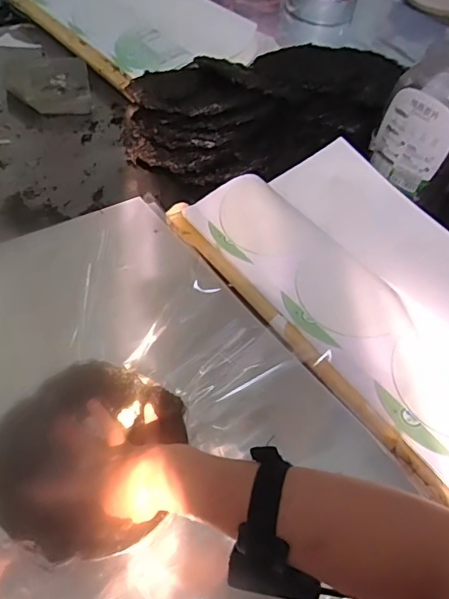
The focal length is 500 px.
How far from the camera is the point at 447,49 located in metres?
0.75

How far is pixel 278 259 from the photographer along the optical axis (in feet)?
2.13

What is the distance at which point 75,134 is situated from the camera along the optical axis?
34.00 inches

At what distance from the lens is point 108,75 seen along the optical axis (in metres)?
0.94

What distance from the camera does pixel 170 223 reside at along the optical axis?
2.352 ft

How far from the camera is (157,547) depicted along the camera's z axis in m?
0.46

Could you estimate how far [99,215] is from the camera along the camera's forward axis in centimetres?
70.7

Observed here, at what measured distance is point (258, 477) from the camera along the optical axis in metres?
0.39

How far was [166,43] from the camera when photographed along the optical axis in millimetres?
970

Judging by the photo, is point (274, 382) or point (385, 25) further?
point (385, 25)

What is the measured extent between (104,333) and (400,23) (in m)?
1.36

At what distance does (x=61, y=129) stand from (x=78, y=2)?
1.277 feet

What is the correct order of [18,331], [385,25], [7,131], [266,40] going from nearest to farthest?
[18,331]
[7,131]
[266,40]
[385,25]

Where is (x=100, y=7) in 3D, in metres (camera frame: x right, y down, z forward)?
(-0.257, -0.602, 1.039)

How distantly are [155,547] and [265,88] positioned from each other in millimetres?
664

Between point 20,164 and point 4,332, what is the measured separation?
0.35 m

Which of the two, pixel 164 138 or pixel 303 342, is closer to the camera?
pixel 303 342

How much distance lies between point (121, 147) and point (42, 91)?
0.20 m

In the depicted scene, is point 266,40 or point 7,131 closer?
point 7,131

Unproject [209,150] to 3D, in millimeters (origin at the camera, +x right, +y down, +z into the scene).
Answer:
(-25, -239, 811)

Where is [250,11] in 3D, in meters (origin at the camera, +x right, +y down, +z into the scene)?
(0.067, -0.776, 1.369)

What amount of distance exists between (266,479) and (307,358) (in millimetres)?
207

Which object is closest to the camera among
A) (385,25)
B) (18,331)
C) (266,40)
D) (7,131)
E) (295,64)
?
(18,331)
